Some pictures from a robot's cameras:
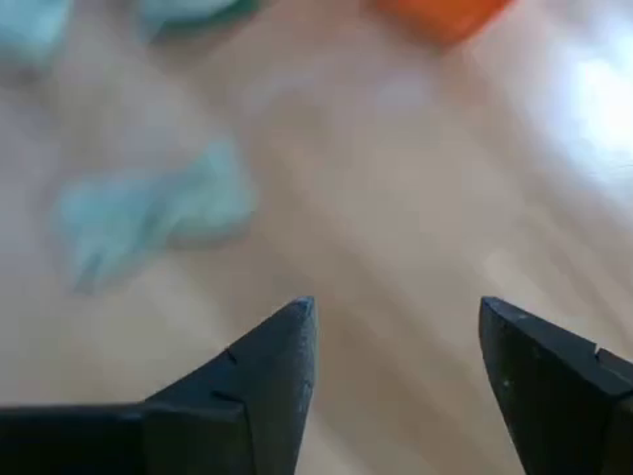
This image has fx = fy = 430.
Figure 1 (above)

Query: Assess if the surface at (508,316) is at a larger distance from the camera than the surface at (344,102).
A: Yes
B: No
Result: B
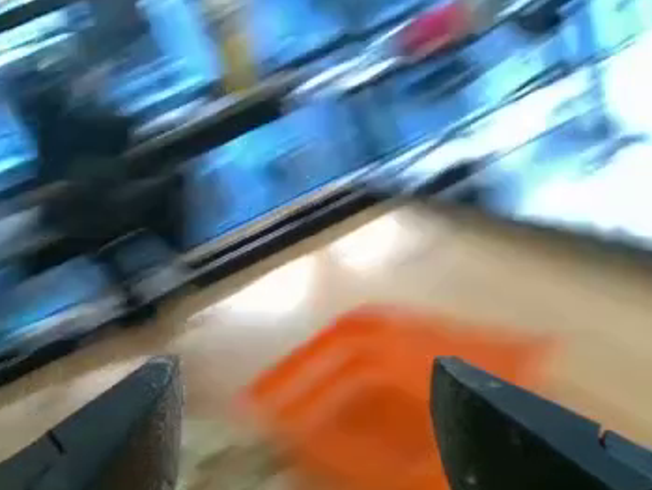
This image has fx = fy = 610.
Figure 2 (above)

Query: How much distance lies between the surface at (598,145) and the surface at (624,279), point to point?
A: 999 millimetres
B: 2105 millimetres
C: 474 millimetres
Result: B
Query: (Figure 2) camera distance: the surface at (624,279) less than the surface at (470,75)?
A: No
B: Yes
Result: B
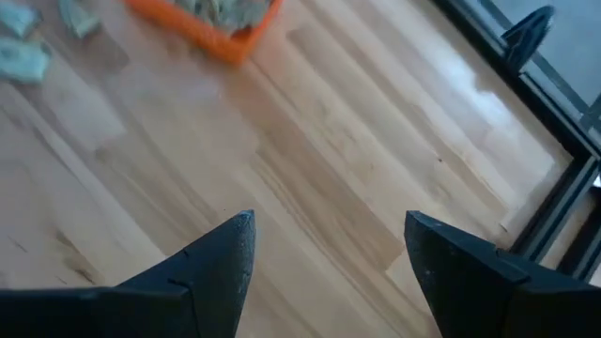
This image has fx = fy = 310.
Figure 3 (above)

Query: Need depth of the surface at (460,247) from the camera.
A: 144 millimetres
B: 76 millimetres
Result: B
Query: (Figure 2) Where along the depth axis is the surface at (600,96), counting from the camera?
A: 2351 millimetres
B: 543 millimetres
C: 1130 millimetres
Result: A
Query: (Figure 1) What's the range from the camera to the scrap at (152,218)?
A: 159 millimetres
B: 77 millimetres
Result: A
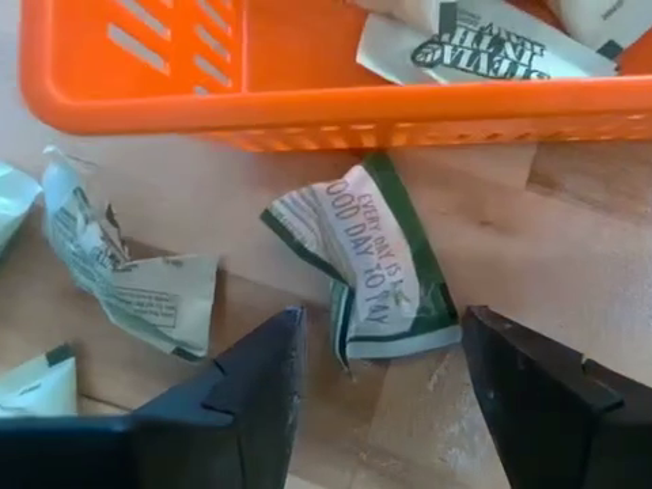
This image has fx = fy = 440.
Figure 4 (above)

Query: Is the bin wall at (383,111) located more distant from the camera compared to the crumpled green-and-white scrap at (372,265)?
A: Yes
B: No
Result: B
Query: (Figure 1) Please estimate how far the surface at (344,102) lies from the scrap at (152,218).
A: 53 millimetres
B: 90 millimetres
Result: B
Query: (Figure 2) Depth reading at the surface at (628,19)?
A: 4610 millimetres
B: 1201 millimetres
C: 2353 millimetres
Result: C
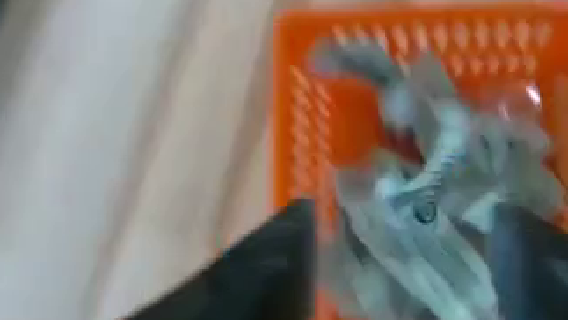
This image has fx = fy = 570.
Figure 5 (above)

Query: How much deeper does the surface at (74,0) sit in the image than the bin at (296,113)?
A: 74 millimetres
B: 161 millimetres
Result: A
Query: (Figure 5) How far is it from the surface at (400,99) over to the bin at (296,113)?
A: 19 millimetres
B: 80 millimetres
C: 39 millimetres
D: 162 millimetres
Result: C
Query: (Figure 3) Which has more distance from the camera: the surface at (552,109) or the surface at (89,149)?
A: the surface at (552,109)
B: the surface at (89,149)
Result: A
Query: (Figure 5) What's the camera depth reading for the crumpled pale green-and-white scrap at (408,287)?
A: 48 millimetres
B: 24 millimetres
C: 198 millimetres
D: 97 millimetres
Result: C
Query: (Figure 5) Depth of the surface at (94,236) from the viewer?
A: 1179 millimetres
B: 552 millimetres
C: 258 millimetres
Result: C
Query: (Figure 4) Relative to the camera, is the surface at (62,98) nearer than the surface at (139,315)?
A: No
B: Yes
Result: B
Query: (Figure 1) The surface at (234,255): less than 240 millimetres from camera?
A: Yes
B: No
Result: A
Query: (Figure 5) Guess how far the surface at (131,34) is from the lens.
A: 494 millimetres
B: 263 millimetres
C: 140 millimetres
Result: B
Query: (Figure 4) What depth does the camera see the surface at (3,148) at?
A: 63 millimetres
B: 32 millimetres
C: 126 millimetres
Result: C
